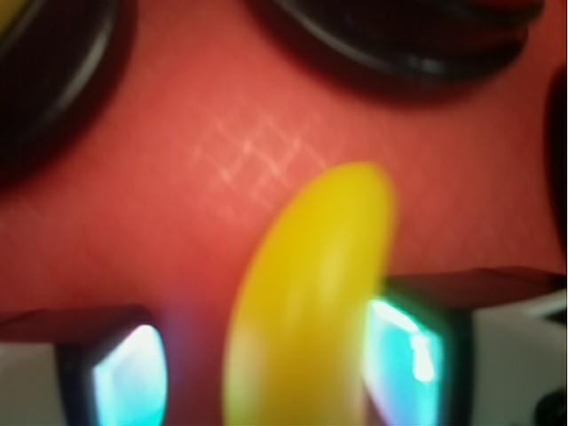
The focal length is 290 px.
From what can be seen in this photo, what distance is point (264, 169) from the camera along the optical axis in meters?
0.081

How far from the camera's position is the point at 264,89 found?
8.1 centimetres

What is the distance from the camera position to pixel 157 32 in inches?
3.10

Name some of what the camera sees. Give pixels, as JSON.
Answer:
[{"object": "banana", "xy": [311, 294]}]

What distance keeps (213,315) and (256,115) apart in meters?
0.055

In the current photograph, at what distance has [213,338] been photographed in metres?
0.077

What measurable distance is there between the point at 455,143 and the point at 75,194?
0.109 m

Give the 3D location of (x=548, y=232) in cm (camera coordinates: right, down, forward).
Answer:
(9.1, 0.5, 8.7)

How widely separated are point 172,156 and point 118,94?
22 millimetres

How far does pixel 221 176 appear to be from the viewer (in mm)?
79

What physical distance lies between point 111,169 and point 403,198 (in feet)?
0.265

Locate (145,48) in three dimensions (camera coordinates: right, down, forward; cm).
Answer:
(-3.4, -4.7, 7.8)

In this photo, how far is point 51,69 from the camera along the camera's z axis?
0.215 feet

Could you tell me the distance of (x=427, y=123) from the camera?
3.34 inches

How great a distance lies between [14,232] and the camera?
7.2 cm
